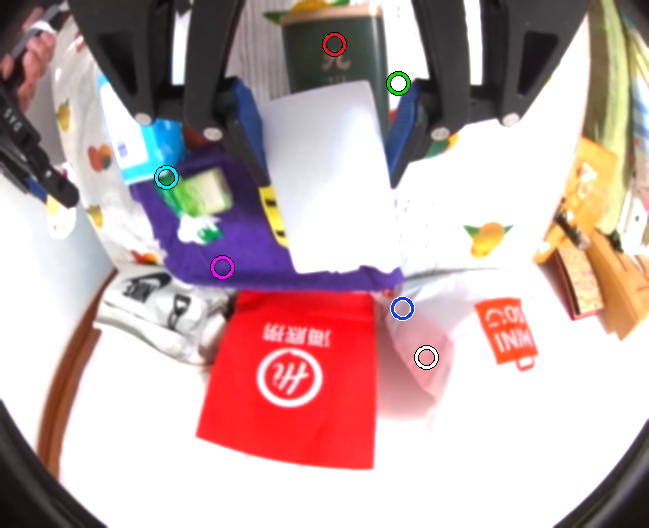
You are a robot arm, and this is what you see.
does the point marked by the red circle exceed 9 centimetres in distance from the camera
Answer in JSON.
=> {"result": true}
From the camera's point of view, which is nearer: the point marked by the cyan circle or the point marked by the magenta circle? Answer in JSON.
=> {"result": "point marked by the cyan circle"}
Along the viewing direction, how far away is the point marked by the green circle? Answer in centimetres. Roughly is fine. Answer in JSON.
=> {"result_cm": 20}
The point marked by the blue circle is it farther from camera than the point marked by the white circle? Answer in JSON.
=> {"result": true}
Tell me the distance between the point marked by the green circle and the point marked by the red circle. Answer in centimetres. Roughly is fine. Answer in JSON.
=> {"result_cm": 9}
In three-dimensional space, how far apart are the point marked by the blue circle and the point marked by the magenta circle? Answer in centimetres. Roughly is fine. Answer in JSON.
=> {"result_cm": 29}
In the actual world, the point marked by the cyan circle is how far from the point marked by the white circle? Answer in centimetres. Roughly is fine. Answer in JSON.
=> {"result_cm": 41}
